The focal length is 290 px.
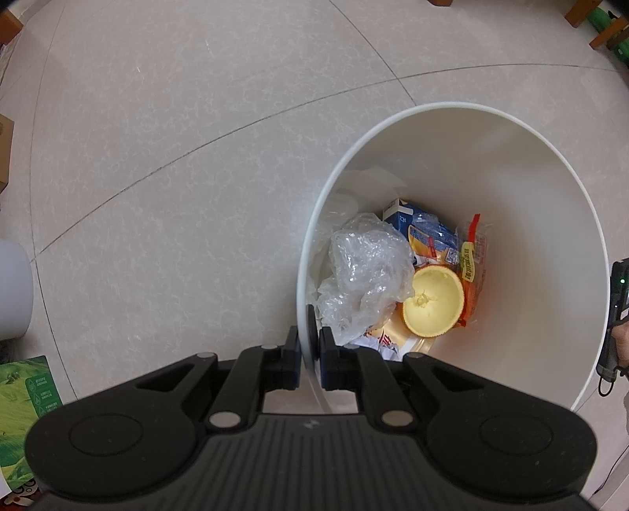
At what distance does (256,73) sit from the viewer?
43.3cm

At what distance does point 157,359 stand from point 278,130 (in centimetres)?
39.7

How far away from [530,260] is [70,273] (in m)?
0.648

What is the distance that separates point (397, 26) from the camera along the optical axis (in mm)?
462

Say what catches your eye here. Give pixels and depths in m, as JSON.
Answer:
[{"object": "white bin", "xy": [550, 220], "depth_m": 0.179}]

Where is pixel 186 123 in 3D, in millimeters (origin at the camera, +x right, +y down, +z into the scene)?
(-207, -237, 421)

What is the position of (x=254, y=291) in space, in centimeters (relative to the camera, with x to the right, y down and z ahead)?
(-7.9, 3.3, 40.8)

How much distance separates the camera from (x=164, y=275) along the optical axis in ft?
1.325

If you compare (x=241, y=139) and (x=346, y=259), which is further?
(x=241, y=139)

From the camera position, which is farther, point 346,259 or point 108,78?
point 108,78

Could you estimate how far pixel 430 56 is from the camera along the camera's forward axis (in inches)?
18.13

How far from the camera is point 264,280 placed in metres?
0.409

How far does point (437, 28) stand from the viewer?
471 millimetres

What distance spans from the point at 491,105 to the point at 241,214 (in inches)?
21.05

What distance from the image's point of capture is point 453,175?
9.02 inches

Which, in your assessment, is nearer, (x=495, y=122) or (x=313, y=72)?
(x=495, y=122)

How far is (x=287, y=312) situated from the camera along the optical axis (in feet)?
1.341

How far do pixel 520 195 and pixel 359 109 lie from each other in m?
0.329
